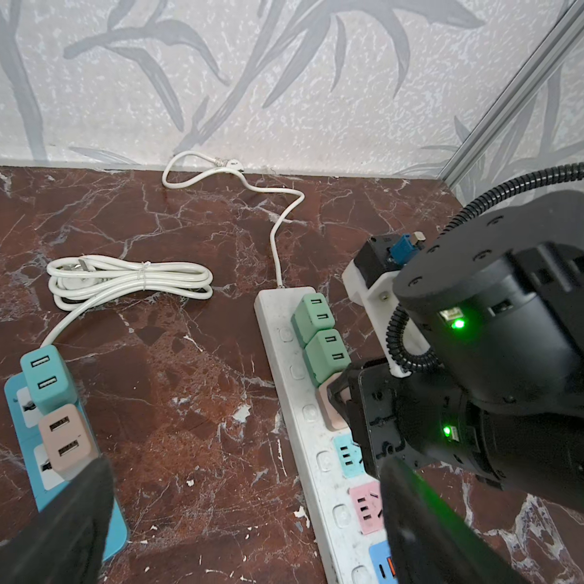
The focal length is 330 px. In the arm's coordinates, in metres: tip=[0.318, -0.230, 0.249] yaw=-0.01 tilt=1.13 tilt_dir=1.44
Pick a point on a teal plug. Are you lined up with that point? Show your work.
Teal plug: pixel (44, 376)
Where the gripper would land if lowered vertically: (173, 531)
Error right in the picture ≈ -0.114 m
Error up in the picture ≈ 0.088 m
Picture right, in the arm's axes = (cos(yaw), sin(yaw)) = (cos(-0.01), sin(-0.01)) = (1.000, -0.010)
Picture up, in the arm's axes = (-sin(yaw), cos(yaw)) = (0.010, 1.000)
Move = error right × picture right + error up × picture up = -0.114 × (1.000, -0.010) + 0.088 × (0.010, 1.000) = (-0.113, 0.089) m
Target = tip + move = (0.318, -0.230) + (-0.113, 0.089) = (0.205, -0.141) m
Length of the move = √((-0.113)² + 0.089²) = 0.144 m
Lined up (within 0.02 m)? 0.144 ≥ 0.02, so no
